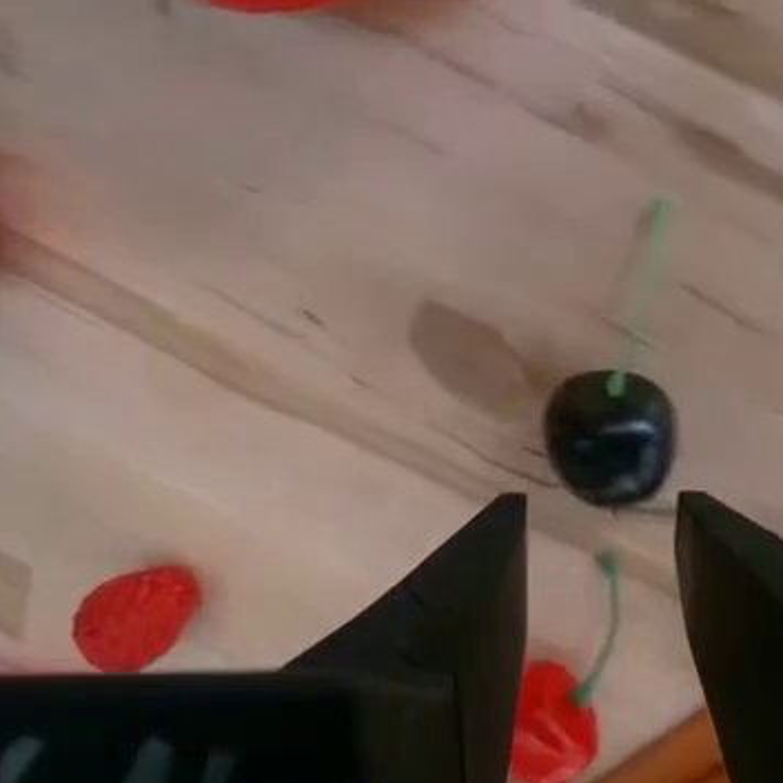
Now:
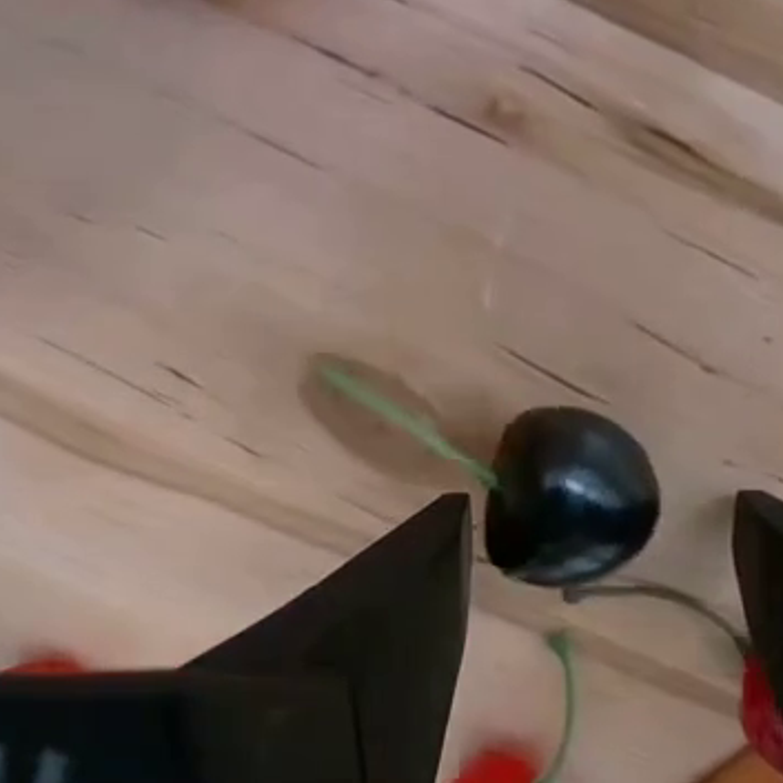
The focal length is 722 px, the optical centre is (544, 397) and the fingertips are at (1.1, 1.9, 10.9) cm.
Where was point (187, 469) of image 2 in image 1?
[308, 398]
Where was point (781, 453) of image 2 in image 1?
out of view
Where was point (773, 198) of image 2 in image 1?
out of view
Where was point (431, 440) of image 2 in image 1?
[511, 378]
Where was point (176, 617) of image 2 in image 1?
[281, 531]
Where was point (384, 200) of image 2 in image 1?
[491, 182]
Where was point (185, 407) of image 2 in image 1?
[314, 345]
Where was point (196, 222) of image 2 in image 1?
[341, 197]
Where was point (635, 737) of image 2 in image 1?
[659, 649]
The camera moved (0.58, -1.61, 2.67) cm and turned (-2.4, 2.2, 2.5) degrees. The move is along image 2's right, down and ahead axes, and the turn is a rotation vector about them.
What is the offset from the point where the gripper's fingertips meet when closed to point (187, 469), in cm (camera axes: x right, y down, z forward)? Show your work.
In image 1: (308, 398)
Lens distortion: small
With the camera's turn undone = (308, 398) rotated by (2.4, -2.2, -2.5) degrees = (276, 379)
Parallax in y = 379 - 469 = -90 px
Pixels from centre = 379 - 397 = -18 px
Depth = (focal length * move down - pixels from centre * move ahead) / parallax = (722 * (-1.61) - (-18) * 2.67) / (-90) = (-1162.42 - (-48.06)) / (-90) = -1114.36 / (-90) = 12.4 cm
Right of the camera = (x - centre x) * depth / focal length = (187 - 544) * 12.4 / 722 = -6.1 cm
Down from the camera = (y - centre y) * depth / focal length = (469 - 397) * 12.4 / 722 = 1.2 cm
Offset = (right, down, depth) - fingertips = (-6.1, 1.2, 12.4) - (1.1, 1.9, 10.9) = (-7.2, -0.7, 1.5) cm
Between the fingers? no
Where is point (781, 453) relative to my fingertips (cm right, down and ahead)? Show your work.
In image 1: out of view, so can't triangulate
Depth by eye: about 10.7 cm
Right of the camera = (x - centre x) * depth / focal length = (781 - 544) * 10.7 / 722 = 3.5 cm
Down from the camera = (y - centre y) * depth / focal length = (453 - 397) * 10.7 / 722 = 0.8 cm
Offset = (right, down, depth) - fingertips = (3.5, 0.8, 10.7) - (1.1, 1.9, 10.9) = (2.4, -1.1, -0.2) cm
Between the fingers? maybe
